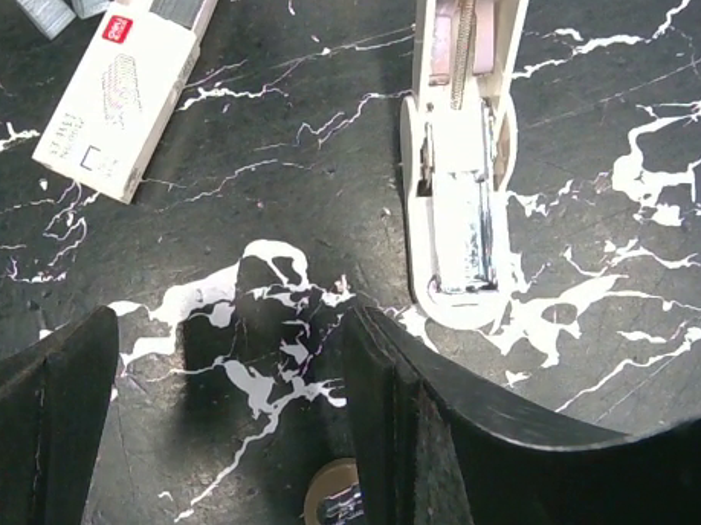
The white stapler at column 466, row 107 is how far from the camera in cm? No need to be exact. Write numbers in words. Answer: sixteen centimetres
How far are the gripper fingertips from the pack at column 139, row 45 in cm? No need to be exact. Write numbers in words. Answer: nine centimetres
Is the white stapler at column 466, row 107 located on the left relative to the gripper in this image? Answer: no
